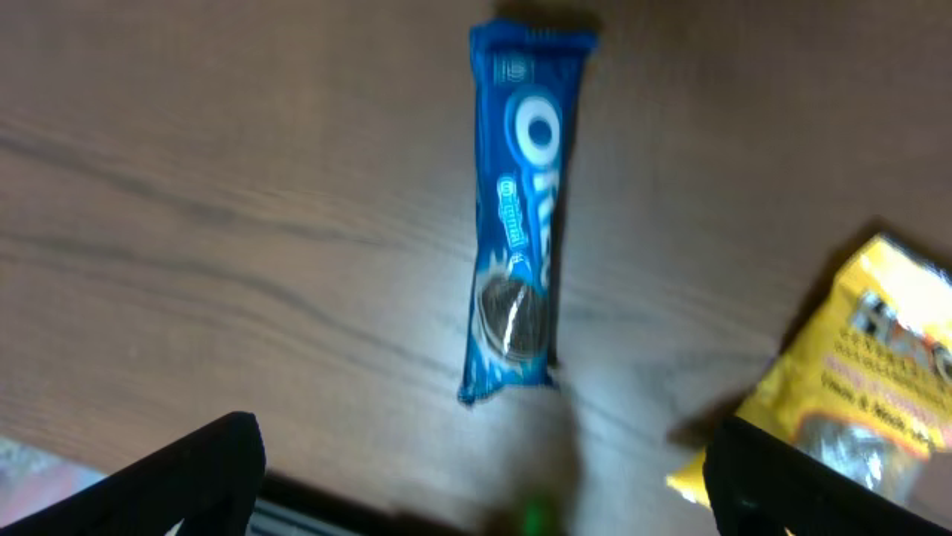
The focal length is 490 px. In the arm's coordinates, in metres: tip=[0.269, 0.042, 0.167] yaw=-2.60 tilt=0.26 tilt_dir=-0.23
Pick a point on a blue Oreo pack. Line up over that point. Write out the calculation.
Blue Oreo pack: at (519, 224)
Spot straight below the gripper: (532, 262)
Error right in the image ≈ -0.007 m
Error up in the image ≈ 0.018 m
Image right, in the arm's axes = (cos(yaw), sin(yaw)) = (cos(-2.60), sin(-2.60)) = (-0.857, -0.516)
Image up, in the arm's axes = (-sin(yaw), cos(yaw)) = (0.516, -0.857)
Move = error right * image right + error up * image up = -0.007 * (-0.857, -0.516) + 0.018 * (0.516, -0.857) = (0.015, -0.012) m
New position = tip + move = (0.269, 0.042) + (0.015, -0.012) = (0.284, 0.030) m
Distance to move = sqrt(0.015^2 + (-0.012)^2) = 0.019 m
Already lined up (within 0.02 m)? 0.019 < 0.02, so yes
